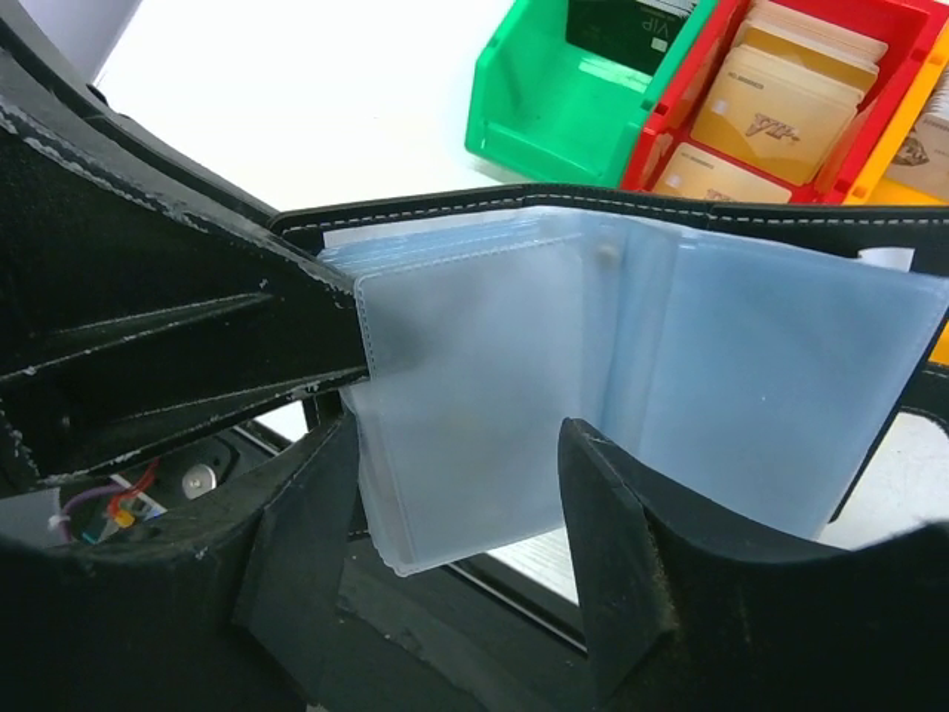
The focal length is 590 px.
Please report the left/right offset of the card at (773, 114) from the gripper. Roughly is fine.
8 in right, more or less.
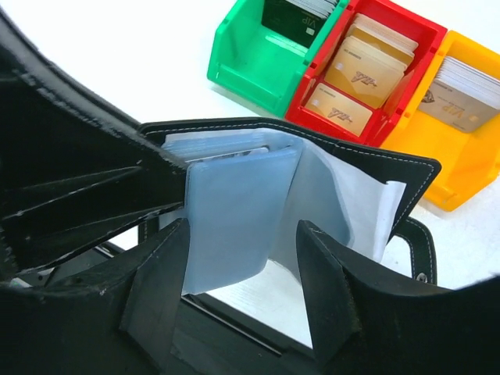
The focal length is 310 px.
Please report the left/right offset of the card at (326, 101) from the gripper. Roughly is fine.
4 in right, more or less.
